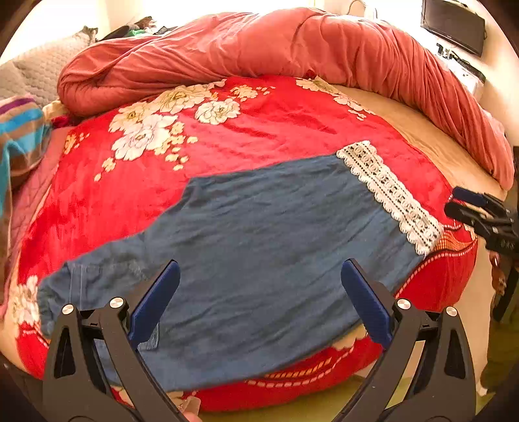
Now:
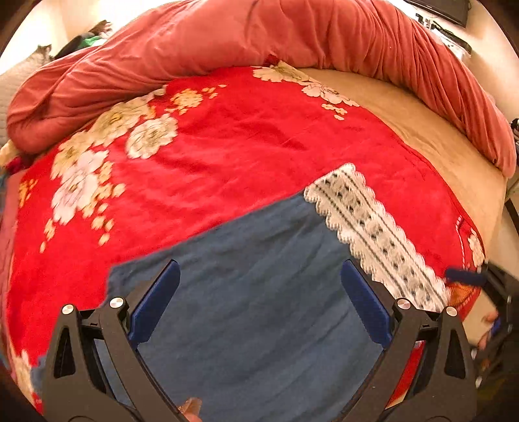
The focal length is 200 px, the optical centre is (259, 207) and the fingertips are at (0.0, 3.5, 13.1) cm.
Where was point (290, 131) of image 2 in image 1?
[324, 122]
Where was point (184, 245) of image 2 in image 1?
[254, 171]
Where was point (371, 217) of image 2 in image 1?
[380, 171]
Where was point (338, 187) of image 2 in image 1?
[358, 151]
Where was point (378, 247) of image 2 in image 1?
[385, 189]
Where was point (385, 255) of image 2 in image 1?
[390, 193]
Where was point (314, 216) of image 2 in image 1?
[343, 165]
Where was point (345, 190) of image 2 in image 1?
[363, 153]
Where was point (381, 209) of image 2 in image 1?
[387, 169]
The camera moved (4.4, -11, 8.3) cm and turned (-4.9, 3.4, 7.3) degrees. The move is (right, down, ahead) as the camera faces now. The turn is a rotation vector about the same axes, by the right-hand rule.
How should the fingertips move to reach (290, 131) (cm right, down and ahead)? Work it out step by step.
In image 1: (324, 122)
Lens distortion: too large to triangulate
Estimated depth ≈ 28.3 cm
Right of the camera ≈ 4.6 cm
Down from the camera ≈ -11.4 cm
Offset = (right, down, depth) - fingertips = (4.6, -11.4, 28.3) - (0.0, 3.5, 13.1) = (4.6, -14.9, 15.2) cm
Between the fingers? no
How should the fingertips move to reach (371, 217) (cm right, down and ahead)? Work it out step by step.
In image 1: (380, 171)
Lens distortion: too large to triangulate
Estimated depth ≈ 18.3 cm
Right of the camera ≈ 11.6 cm
Down from the camera ≈ 1.1 cm
Offset = (right, down, depth) - fingertips = (11.6, 1.1, 18.3) - (0.0, 3.5, 13.1) = (11.6, -2.4, 5.2) cm
Between the fingers? no
